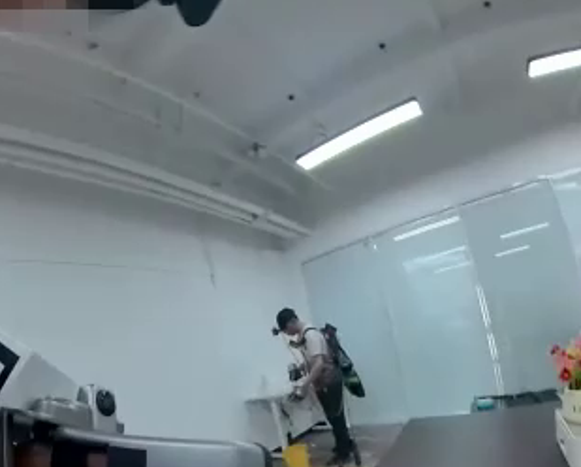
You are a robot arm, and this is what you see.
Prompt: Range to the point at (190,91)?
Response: From the viewpoint of this photo, the point at (190,91) is 280.2 centimetres away.

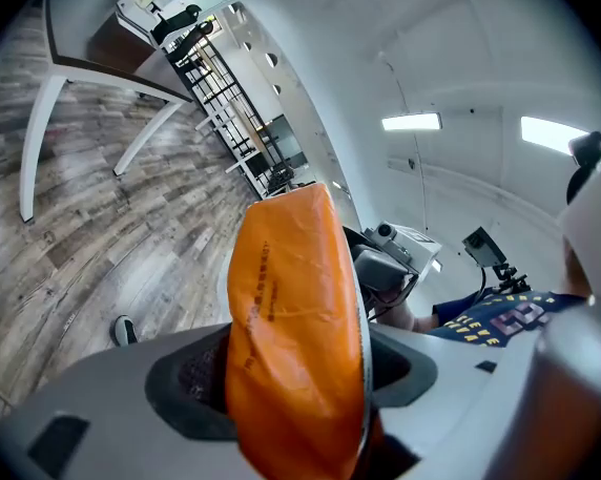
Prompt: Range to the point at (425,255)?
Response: From the viewpoint of this photo, the point at (425,255) is 16.6 centimetres away.

